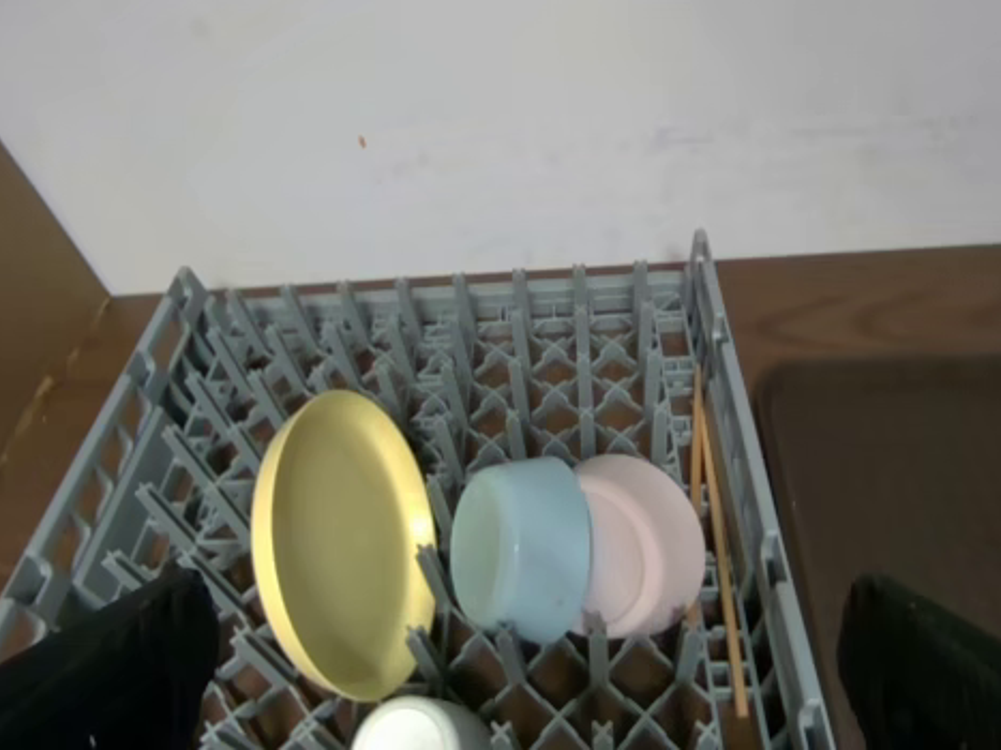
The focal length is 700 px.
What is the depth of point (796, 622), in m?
0.375
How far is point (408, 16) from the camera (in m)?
0.571
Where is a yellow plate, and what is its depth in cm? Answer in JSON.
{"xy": [344, 526], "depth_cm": 44.3}
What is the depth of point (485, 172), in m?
0.670
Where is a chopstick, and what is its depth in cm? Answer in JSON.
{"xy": [699, 416], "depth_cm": 56.9}
